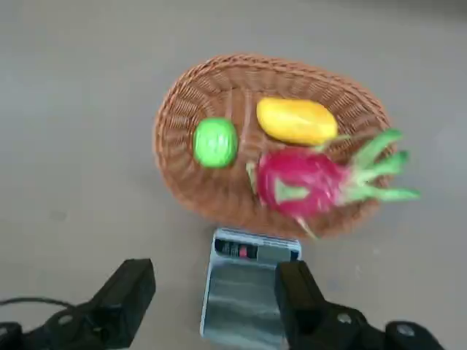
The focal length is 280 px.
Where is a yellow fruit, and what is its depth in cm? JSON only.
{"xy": [303, 122], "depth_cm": 39.1}
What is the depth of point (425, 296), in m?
0.489
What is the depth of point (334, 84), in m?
0.389
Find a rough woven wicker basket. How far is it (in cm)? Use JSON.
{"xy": [224, 87], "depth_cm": 43.3}
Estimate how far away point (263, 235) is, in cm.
46.5
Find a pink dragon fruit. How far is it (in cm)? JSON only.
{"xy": [299, 182], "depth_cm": 34.8}
